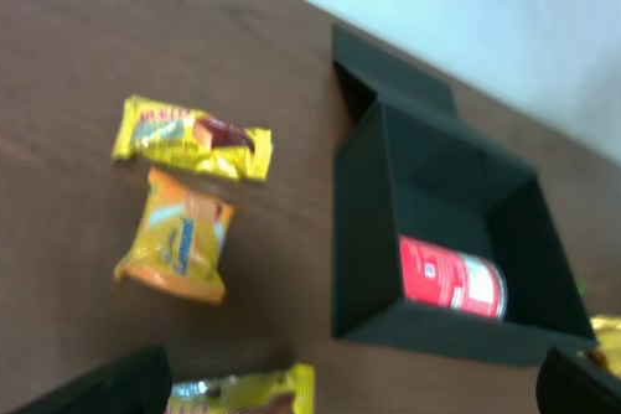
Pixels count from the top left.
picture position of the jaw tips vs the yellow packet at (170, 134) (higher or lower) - Lower.
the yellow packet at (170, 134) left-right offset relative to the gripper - Left by 12.1 cm.
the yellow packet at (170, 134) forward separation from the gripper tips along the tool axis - 19.9 cm.
